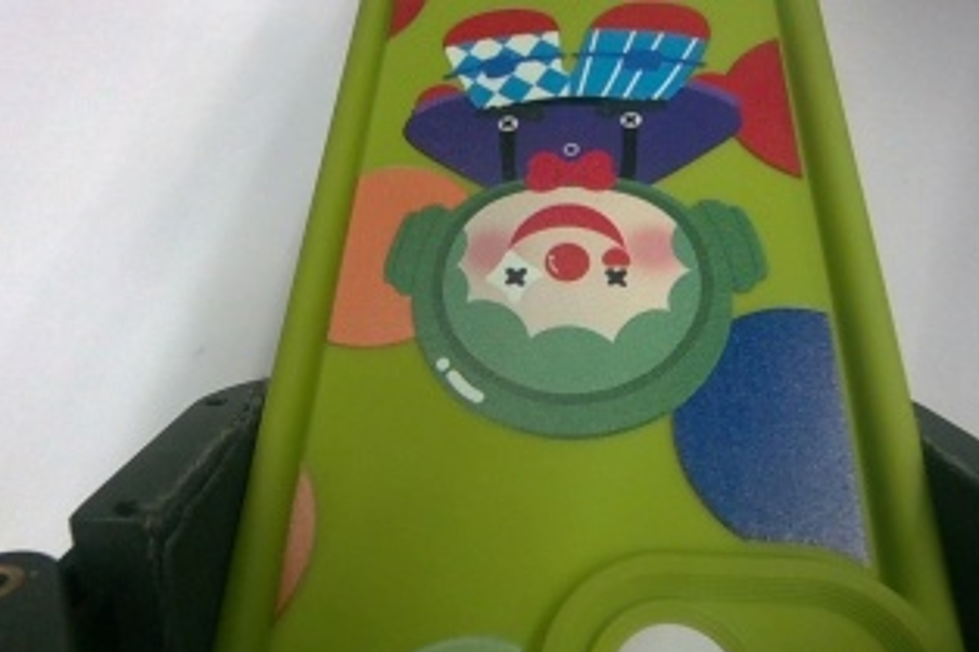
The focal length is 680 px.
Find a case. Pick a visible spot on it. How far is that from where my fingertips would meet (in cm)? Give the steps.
Where the fingertips would meet: pixel (547, 413), depth ≈ 11.2 cm
Case: pixel (575, 469), depth ≈ 6.7 cm
Forward = object depth - fingertip depth = 6.7 - 11.2 = -4.5 cm
Right of the fingertips ≈ -0.2 cm
Down from the fingertips ≈ 0.3 cm
Straight-line distance = √(forward² + right² + down²) = √((-4.5)² + (-0.2)² + 0.3²) = 4.5 cm
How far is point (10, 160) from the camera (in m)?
0.21
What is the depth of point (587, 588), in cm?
6.2
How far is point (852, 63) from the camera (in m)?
0.20
